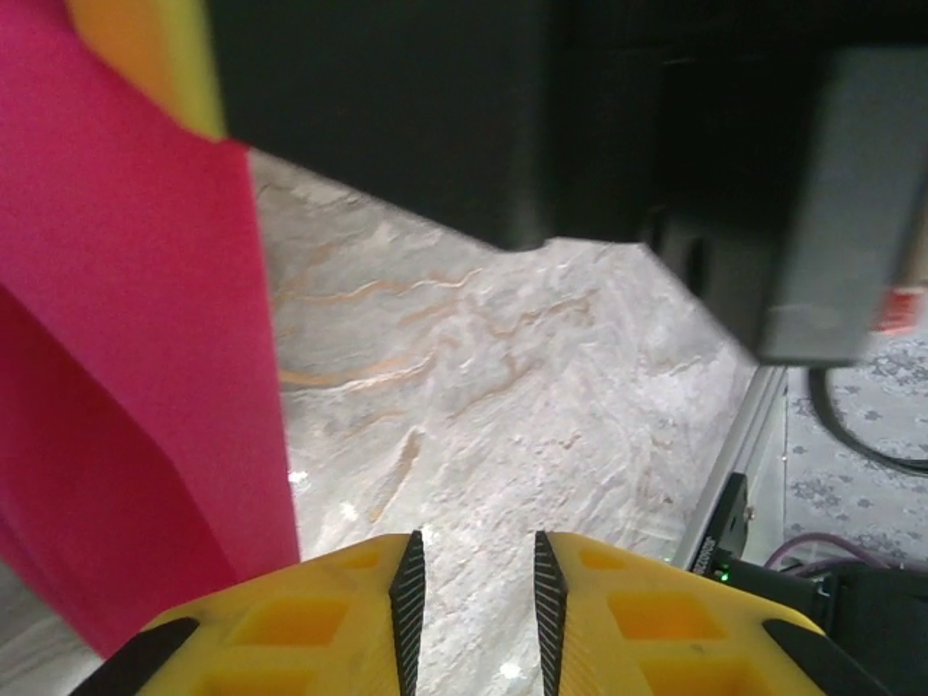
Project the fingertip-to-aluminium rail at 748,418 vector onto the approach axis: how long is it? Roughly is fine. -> approx. 13 inches
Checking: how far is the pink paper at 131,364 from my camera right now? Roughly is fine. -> approx. 3 inches
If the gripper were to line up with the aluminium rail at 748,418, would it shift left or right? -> right
